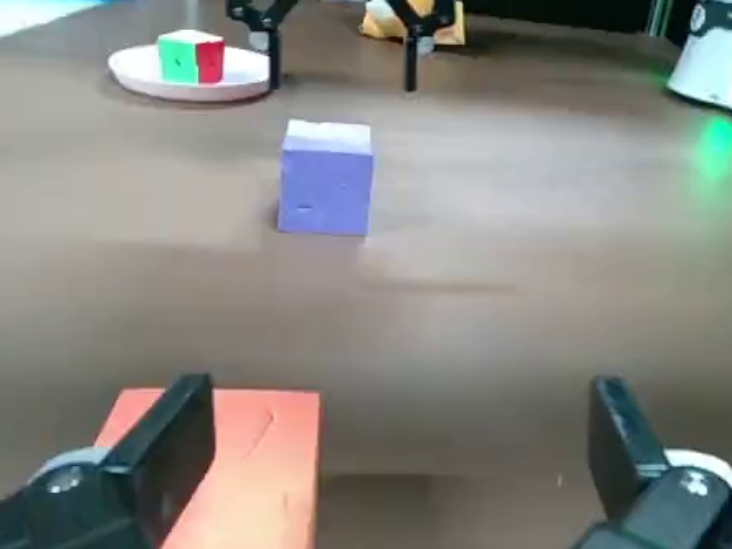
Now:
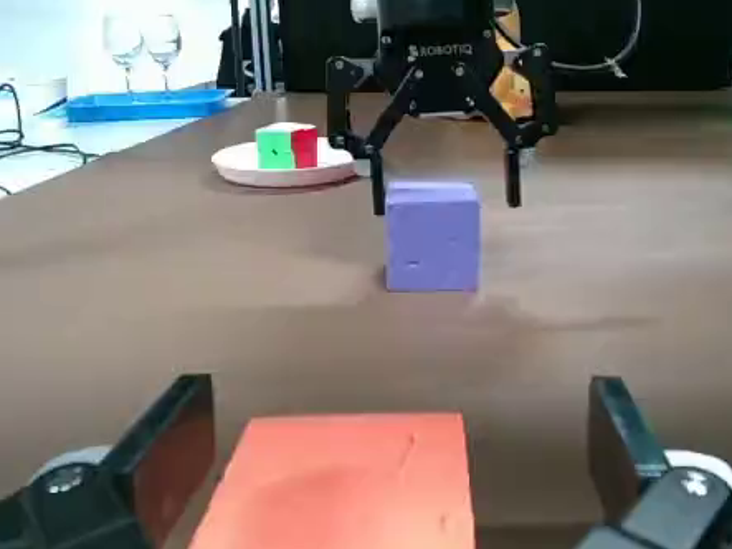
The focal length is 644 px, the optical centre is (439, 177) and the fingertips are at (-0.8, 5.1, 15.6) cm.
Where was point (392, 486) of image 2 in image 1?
[243, 465]
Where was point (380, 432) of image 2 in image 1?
[240, 408]
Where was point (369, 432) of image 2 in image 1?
[231, 409]
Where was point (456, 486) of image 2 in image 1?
[303, 467]
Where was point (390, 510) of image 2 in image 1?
[238, 489]
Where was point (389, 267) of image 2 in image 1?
[281, 208]
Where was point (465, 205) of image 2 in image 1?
[360, 157]
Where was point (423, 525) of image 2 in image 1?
[268, 504]
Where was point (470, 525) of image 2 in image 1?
[310, 506]
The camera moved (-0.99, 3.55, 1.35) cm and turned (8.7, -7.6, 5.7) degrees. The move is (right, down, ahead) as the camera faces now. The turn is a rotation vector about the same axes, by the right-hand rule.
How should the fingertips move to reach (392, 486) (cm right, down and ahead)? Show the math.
Match in image 1: (243, 465)
Lens distortion: small
Corrected for the turn = (243, 465) rotated by (-8.7, 7.6, -5.7) degrees = (356, 596)
Parallax in y = 596 - 486 = 110 px
Pixels from centre = 596 - 177 = 419 px
Depth = (focal length · move down - pixels from centre · move ahead) / parallax = (644 · 3.55 - 419 · 1.35) / 110 = (2286.2 - 565.65) / 110 = 1720.55 / 110 = 15.6 cm
Right of the camera = (x - centre x) · depth / focal length = (392 - 439) · 15.6 / 644 = -1.1 cm
Down from the camera = (y - centre y) · depth / focal length = (486 - 177) · 15.6 / 644 = 7.5 cm
From the fingertips = (right, down, depth) - fingertips = (-1.1, 7.5, 15.6) - (-0.8, 5.1, 15.6) = (-0.3, 2.4, 0.0) cm
Is that point where the fingertips would close? no
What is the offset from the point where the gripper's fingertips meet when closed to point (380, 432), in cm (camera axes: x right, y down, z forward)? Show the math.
Match in image 1: (240, 408)
Lens distortion: small
Corrected for the turn = (240, 408) rotated by (-8.7, 7.6, -5.7) degrees = (349, 532)
Parallax in y = 532 - 432 = 100 px
Pixels from centre = 532 - 177 = 355 px
Depth = (focal length · move down - pixels from centre · move ahead) / parallax = (644 · 3.55 - 355 · 1.35) / 100 = (2286.2 - 479.25) / 100 = 1806.95 / 100 = 18.1 cm
Right of the camera = (x - centre x) · depth / focal length = (380 - 439) · 18.1 / 644 = -1.7 cm
Down from the camera = (y - centre y) · depth / focal length = (432 - 177) · 18.1 / 644 = 7.2 cm
From the fingertips = (right, down, depth) - fingertips = (-1.7, 7.2, 18.1) - (-0.8, 5.1, 15.6) = (-0.9, 2.1, 2.5) cm
Is that point where the fingertips would close? no
